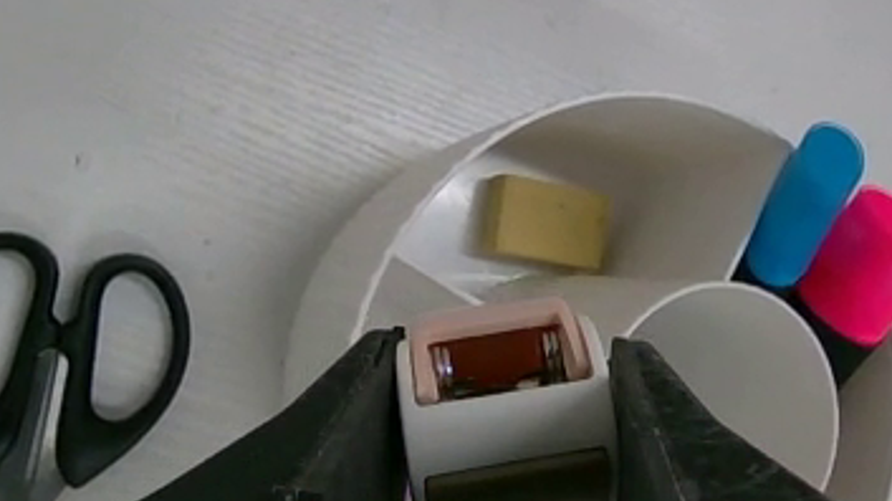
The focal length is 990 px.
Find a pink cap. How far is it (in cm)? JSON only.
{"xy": [878, 259], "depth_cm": 23.5}
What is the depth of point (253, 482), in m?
0.09
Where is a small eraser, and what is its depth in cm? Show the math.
Position in the image: (539, 221)
Endpoints: (487, 212), (604, 232)
Span in pixels = √((604 − 487)² + (232 − 212)²) = 119 px
True span ≈ 3.4 cm
Depth = focal length × true span ÷ span in pixels = 990 × 3.4 ÷ 119 = 28.3 cm
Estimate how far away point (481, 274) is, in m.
0.28
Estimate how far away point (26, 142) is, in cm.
25.4
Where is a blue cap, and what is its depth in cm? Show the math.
Position in the image: (819, 173)
Endpoints: (773, 187), (833, 224)
Span in pixels = √((833 − 773)² + (224 − 187)²) = 70 px
True span ≈ 1.6 cm
Depth = focal length × true span ÷ span in pixels = 990 × 1.6 ÷ 70 = 22.6 cm
